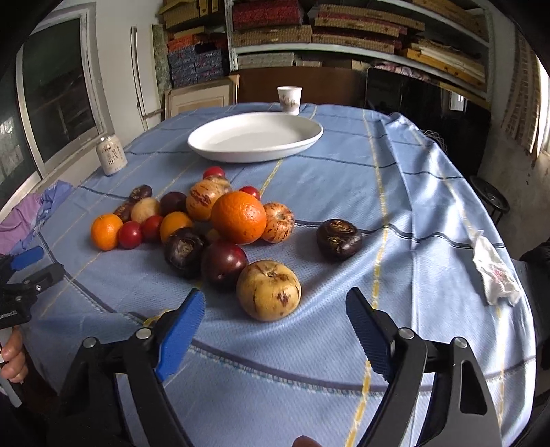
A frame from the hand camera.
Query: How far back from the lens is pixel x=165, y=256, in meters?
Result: 0.165
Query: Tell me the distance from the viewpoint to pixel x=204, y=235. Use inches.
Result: 7.4
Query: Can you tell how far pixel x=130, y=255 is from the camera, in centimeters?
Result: 19.5
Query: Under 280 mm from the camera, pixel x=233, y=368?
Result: Yes.
